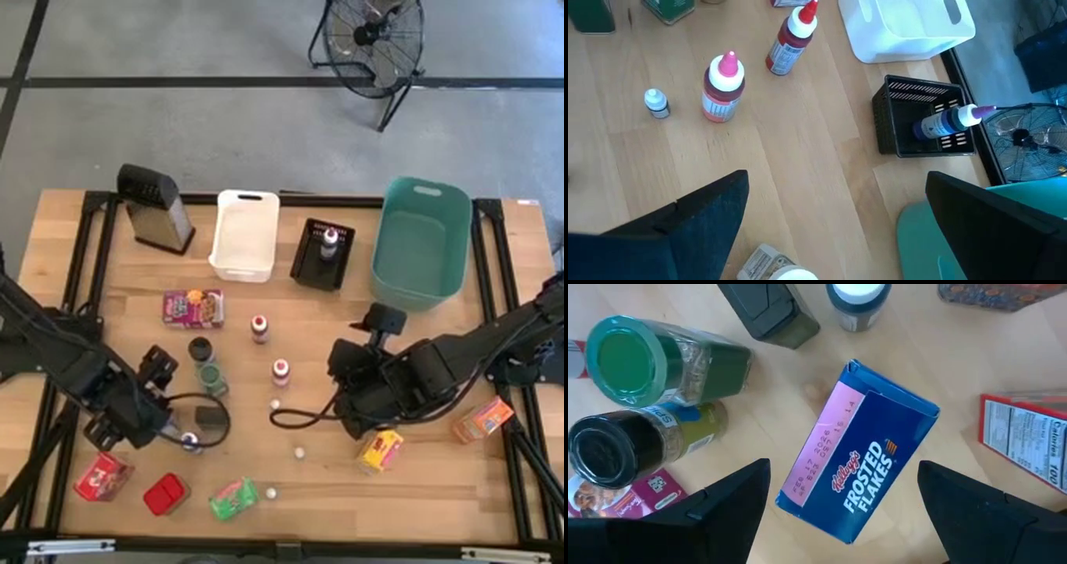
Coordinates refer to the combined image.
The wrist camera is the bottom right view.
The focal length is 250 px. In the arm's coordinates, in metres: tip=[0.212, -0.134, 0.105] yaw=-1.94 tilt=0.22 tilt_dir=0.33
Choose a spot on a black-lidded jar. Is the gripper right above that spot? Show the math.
Black-lidded jar: pixel (627, 448)
Spot straight below the gripper: (843, 470)
Offset right in the picture ≈ -0.120 m
Offset up in the picture ≈ 0.002 m
Picture right, in the arm's axes = (cos(yaw), sin(yaw)) = (cos(-1.94), sin(-1.94)) = (-0.361, -0.933)
Picture up, in the arm's axes = (-sin(yaw), cos(yaw)) = (0.933, -0.361)
Move = offset right · picture right + offset up · picture up = -0.120 · (-0.361, -0.933) + 0.002 · (0.933, -0.361) = (0.045, 0.111) m
Goal = tip + move = (0.212, -0.134) + (0.045, 0.111) = (0.257, -0.023) m
Distance to move = √(0.045² + 0.111²) = 0.120 m
Lined up (within 0.02 m)? 0.120 ≥ 0.02, so no
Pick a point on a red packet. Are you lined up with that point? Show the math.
Red packet: pixel (1028, 435)
Spot straight below the gripper: (843, 470)
Offset right in the picture ≈ 0.107 m
Offset up in the picture ≈ 0.006 m
Picture right, in the arm's axes = (cos(yaw), sin(yaw)) = (cos(-1.94), sin(-1.94)) = (-0.361, -0.933)
Picture up, in the arm's axes = (-sin(yaw), cos(yaw)) = (0.933, -0.361)
Move = offset right · picture right + offset up · picture up = 0.107 · (-0.361, -0.933) + 0.006 · (0.933, -0.361) = (-0.033, -0.102) m
Goal = tip + move = (0.212, -0.134) + (-0.033, -0.102) = (0.179, -0.236) m
Distance to move = √((-0.033)² + (-0.102)²) = 0.107 m
Lined up (within 0.02 m)? 0.107 ≥ 0.02, so no
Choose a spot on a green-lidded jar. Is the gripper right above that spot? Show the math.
Green-lidded jar: pixel (654, 357)
Spot straight below the gripper: (843, 470)
Offset right in the picture ≈ -0.091 m
Offset up in the picture ≈ 0.049 m
Picture right, in the arm's axes = (cos(yaw), sin(yaw)) = (cos(-1.94), sin(-1.94)) = (-0.361, -0.933)
Picture up, in the arm's axes = (-sin(yaw), cos(yaw)) = (0.933, -0.361)
Move = offset right · picture right + offset up · picture up = -0.091 · (-0.361, -0.933) + 0.049 · (0.933, -0.361) = (0.079, 0.067) m
Goal = tip + move = (0.212, -0.134) + (0.079, 0.067) = (0.291, -0.067) m
Distance to move = √(0.079² + 0.067²) = 0.104 m
Lined up (within 0.02 m)? 0.104 ≥ 0.02, so no
